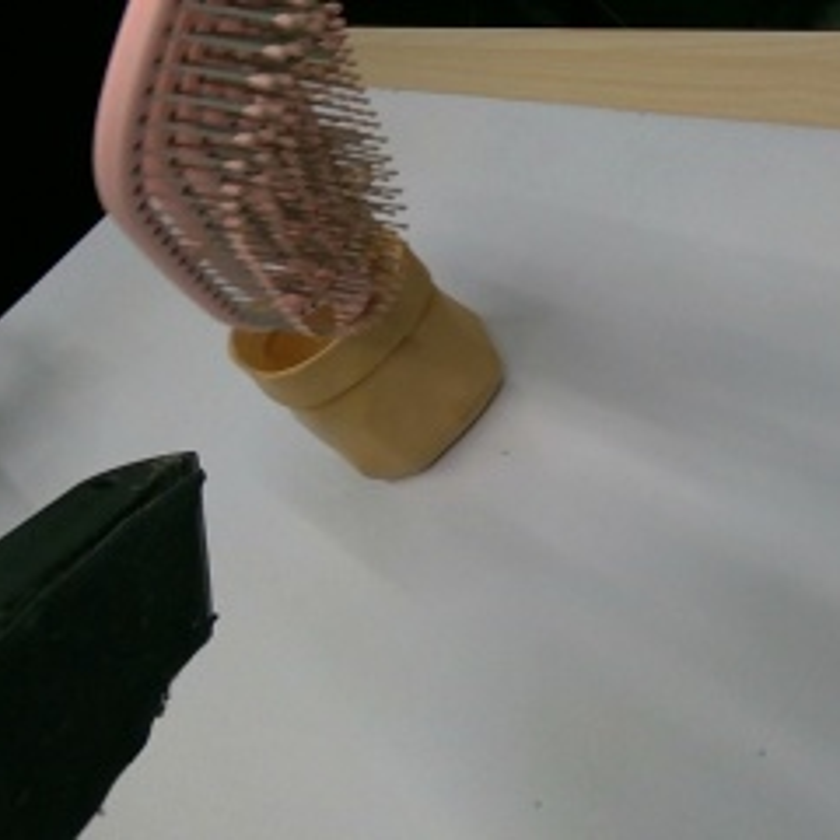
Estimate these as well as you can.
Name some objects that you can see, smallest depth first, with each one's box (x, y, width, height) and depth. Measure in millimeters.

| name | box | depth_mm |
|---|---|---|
| pink hairbrush | [94, 0, 406, 480] | 147 |
| tan cup | [231, 245, 273, 235] | 282 |

